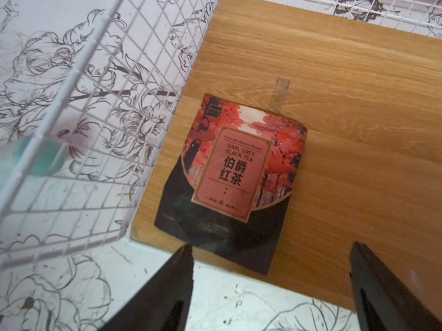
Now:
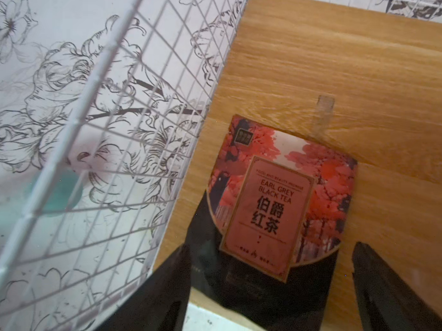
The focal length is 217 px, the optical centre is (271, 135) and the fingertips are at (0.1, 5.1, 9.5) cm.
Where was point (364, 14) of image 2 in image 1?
[314, 15]
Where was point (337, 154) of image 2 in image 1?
[290, 122]
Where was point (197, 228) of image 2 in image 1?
[172, 186]
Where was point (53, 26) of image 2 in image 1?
[34, 17]
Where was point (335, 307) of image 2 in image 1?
[285, 241]
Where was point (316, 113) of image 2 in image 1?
[275, 92]
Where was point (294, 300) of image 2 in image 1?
[253, 236]
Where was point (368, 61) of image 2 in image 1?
[317, 51]
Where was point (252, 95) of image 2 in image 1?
[222, 78]
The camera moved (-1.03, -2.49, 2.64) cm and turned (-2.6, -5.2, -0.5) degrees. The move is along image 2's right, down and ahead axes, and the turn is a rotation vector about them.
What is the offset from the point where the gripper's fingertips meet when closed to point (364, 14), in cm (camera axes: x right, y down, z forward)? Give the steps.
In image 1: (314, 15)
Lens distortion: small
With the camera's turn undone = (314, 15) rotated by (2.6, 5.2, 0.5) degrees = (338, -1)
Disparity in x = 338 - 364 = -26 px
Pixels from centre = 338 - 271 = 67 px
Depth = (focal length * move right - pixels from centre * move ahead) / disparity = (217 * (-1.03) - 67 * 2.64) / (-26) = (-223.51 - 176.88) / (-26) = -400.39 / (-26) = 15.4 cm
Right of the camera ~ 6.6 cm
Down from the camera ~ -8.0 cm
Offset = (right, down, depth) - fingertips = (6.6, -8.0, 15.4) - (0.1, 5.1, 9.5) = (6.5, -13.1, 5.9) cm
Between the fingers? no
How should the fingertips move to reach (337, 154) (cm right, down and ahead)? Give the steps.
In image 1: (290, 122)
Lens distortion: small
With the camera's turn undone = (290, 122) rotated by (2.6, 5.2, 0.5) degrees = (310, 112)
Disparity in y = 112 - 154 = -42 px
Pixels from centre = 112 - 135 = -23 px
Depth = (focal length * move down - pixels from centre * move ahead) / disparity = (217 * (-2.49) - (-23) * 2.64) / (-42) = (-540.33 - (-60.72)) / (-42) = -479.61 / (-42) = 11.4 cm
Right of the camera = (x - centre x) * depth / focal length = (337 - 271) * 11.4 / 217 = 3.5 cm
Down from the camera = (y - centre y) * depth / focal length = (154 - 135) * 11.4 / 217 = 1.0 cm
Offset = (right, down, depth) - fingertips = (3.5, 1.0, 11.4) - (0.1, 5.1, 9.5) = (3.4, -4.1, 1.9) cm
Between the fingers? no
